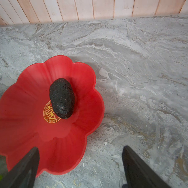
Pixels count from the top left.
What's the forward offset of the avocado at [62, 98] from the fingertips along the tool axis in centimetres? 12.9
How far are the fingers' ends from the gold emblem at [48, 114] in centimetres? 19.0
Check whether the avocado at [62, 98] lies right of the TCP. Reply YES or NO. NO
